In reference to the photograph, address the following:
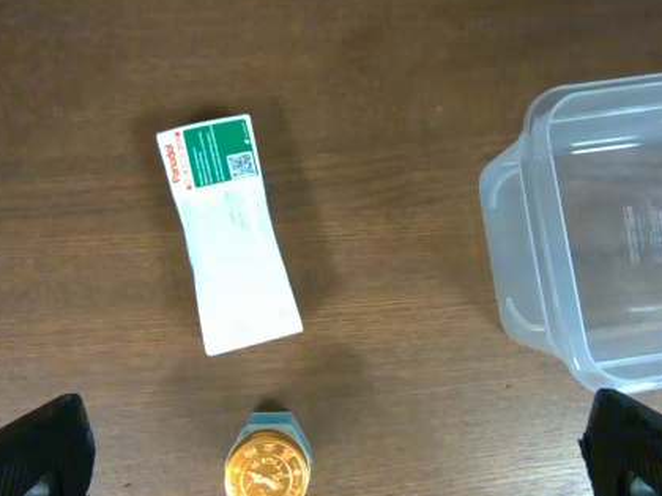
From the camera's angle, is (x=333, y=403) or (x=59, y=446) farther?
(x=333, y=403)

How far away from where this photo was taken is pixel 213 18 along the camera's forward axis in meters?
0.310

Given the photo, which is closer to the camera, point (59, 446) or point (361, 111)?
point (59, 446)

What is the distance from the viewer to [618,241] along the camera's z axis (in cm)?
31.3

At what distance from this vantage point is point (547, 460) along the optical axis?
30.0 cm

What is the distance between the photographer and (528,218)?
0.223 m

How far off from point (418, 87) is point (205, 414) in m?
0.231

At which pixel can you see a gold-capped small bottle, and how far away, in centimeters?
[267, 470], 23.5 centimeters

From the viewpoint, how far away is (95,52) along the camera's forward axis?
30.3 cm

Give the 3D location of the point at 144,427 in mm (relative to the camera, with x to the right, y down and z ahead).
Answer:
(-103, 99, 286)

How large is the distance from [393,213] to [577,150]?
0.125 metres

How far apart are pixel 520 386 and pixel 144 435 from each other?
21.8cm

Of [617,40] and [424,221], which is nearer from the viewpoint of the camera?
[424,221]

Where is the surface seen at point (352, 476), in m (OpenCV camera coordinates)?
(0.012, 0.129, 0.291)

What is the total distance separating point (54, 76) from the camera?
11.82 inches

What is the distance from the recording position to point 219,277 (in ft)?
0.856

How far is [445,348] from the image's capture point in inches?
11.86

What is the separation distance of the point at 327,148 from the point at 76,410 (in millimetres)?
237
